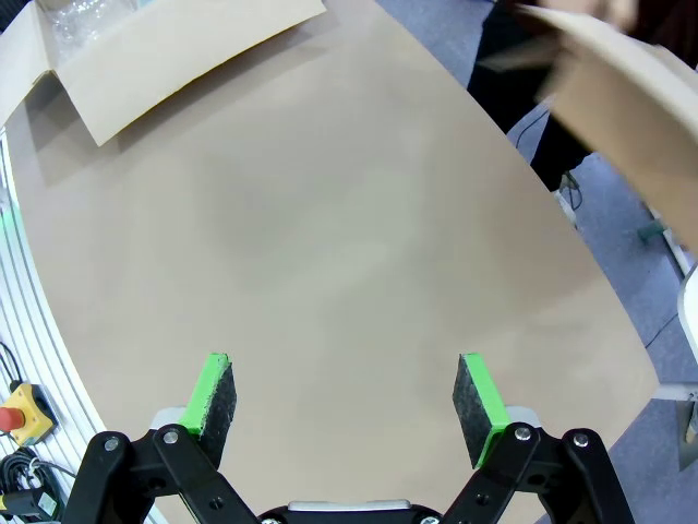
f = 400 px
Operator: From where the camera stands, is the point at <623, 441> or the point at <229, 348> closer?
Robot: point at <229, 348>
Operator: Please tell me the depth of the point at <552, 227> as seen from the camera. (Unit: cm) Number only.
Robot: 43.6
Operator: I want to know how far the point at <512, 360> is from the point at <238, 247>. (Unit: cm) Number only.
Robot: 32.6
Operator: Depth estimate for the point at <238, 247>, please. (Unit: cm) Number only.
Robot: 41.4
